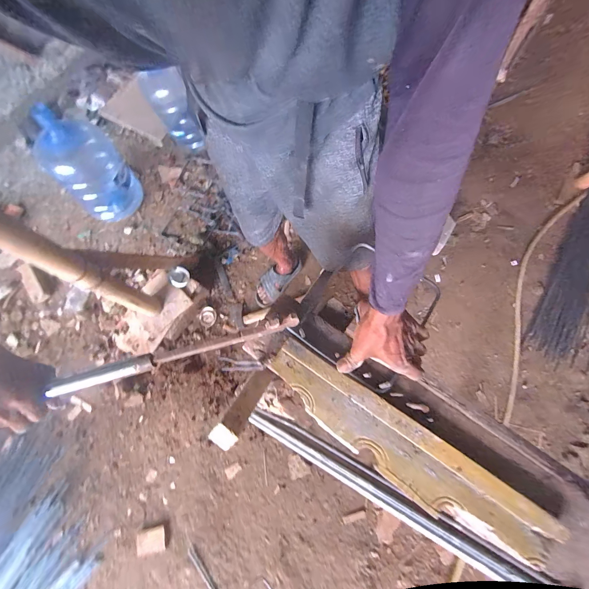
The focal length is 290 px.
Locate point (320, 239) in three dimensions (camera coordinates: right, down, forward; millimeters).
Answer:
(69, -143, 765)

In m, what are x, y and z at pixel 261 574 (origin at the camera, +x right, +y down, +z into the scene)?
(-0.111, 0.932, 0.974)

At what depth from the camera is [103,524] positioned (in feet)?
3.436

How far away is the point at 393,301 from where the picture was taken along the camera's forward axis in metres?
0.357

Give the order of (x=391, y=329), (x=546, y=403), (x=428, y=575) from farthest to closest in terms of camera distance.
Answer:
(x=546, y=403) → (x=428, y=575) → (x=391, y=329)

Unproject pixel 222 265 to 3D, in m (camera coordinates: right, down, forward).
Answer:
(-0.344, -0.141, 1.410)

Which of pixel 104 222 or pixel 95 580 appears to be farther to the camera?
pixel 104 222

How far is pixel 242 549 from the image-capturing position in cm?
99.6

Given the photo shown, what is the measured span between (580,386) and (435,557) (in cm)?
104.6

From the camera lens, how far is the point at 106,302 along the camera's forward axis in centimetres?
132.8

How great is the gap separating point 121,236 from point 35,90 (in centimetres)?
100.7

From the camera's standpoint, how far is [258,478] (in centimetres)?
106.7

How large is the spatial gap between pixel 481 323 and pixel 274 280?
0.956 m

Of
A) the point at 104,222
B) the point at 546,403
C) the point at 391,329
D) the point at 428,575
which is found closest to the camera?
the point at 391,329

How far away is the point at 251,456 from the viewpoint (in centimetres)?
109.3

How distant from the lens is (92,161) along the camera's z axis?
4.223 feet

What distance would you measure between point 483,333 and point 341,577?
108.8cm

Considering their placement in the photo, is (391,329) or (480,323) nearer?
(391,329)

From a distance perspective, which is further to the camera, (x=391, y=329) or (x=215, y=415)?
(x=215, y=415)

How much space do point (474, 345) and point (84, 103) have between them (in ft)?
8.036

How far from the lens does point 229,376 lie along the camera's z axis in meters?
1.197

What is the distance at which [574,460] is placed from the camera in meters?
1.185

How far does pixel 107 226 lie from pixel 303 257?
3.353 feet
